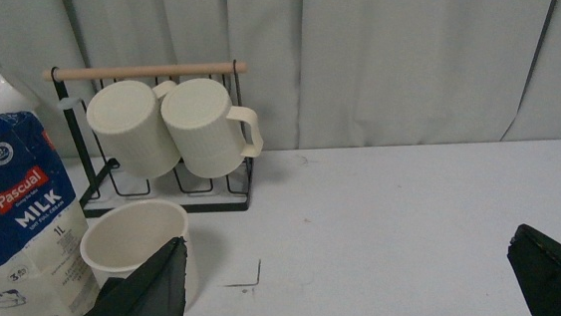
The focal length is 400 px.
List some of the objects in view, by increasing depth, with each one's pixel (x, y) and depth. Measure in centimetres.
- white mug: [125, 237]; 39.6 cm
- white mug: [128, 123]; 41.4 cm
- white mug: [200, 117]; 41.7 cm
- black metal mug rack: [232, 193]; 53.2 cm

